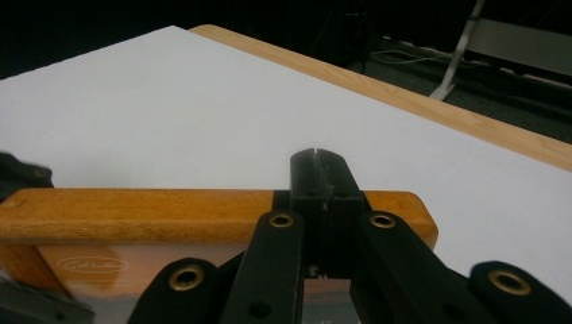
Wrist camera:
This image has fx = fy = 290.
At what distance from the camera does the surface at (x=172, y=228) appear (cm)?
Around 10.4 cm.

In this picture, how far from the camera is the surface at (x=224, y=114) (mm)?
Around 367 mm.

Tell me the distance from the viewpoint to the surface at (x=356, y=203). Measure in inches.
Looks like 3.1 in.

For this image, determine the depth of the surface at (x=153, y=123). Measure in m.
0.351 m, roughly.

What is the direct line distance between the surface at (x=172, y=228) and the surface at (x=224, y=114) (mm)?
My estimate is 278 mm.

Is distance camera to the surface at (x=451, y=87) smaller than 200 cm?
Yes.

